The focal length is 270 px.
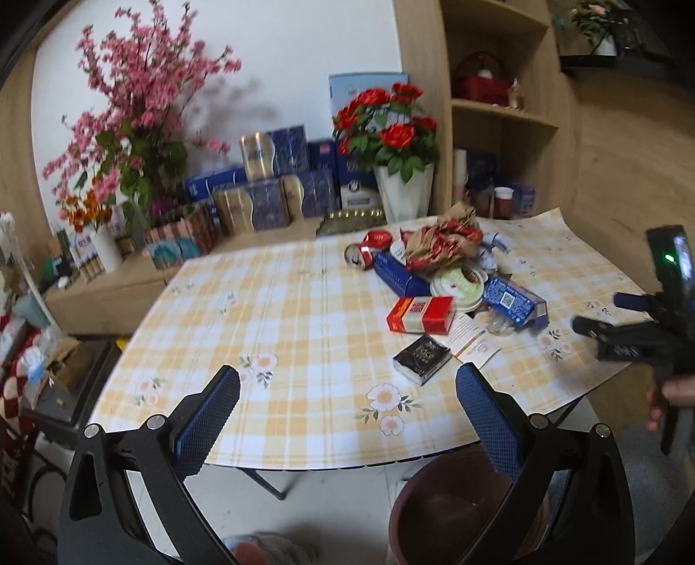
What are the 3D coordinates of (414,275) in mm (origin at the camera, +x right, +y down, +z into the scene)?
(109, -22, 414)

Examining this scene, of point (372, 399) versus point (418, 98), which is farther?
point (418, 98)

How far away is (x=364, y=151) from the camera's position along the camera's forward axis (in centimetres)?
57.8

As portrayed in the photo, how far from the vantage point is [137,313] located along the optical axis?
78.5 cm

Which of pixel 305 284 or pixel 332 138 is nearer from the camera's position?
pixel 305 284

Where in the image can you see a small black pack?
(421, 360)

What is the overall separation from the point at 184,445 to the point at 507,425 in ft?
0.33

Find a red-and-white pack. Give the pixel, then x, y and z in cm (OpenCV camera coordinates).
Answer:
(421, 315), at (10.3, 3.6, 34.8)

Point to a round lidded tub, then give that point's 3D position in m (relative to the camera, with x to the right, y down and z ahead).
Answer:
(461, 283), at (0.176, -0.009, 0.381)

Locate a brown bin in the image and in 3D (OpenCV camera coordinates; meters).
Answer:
(456, 504), at (0.224, 0.433, 0.371)

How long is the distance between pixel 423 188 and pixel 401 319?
1.541ft

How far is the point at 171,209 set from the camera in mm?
817

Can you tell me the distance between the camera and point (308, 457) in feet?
0.78

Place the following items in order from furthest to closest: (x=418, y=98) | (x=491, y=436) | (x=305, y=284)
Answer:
1. (x=418, y=98)
2. (x=305, y=284)
3. (x=491, y=436)

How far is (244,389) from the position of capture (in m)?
0.32

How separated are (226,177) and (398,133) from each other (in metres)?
0.64

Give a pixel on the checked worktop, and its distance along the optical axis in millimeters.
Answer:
(282, 313), 442 millimeters

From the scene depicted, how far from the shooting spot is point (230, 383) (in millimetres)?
97

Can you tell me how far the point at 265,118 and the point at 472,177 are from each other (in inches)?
32.16

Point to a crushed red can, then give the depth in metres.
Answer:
[367,252], 0.497 metres

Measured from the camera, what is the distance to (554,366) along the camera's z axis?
0.920 ft

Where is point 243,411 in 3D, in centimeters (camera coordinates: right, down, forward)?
(-12.4, 15.0, 28.7)

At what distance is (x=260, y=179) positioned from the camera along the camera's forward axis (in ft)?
2.60
